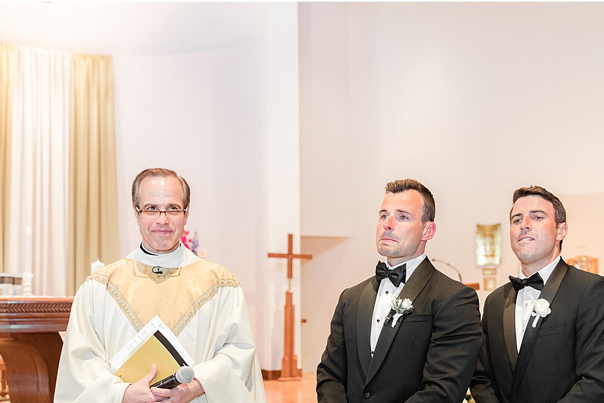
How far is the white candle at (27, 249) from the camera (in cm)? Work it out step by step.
Edges: (28, 225), (28, 273)
Real span ≈ 37.1 cm
Span in the image = 273 - 225 = 48 px
Focal length ≈ 690 px
Depth = focal length · real span / span in the image = 690 · 37.1 / 48 = 533.3 cm
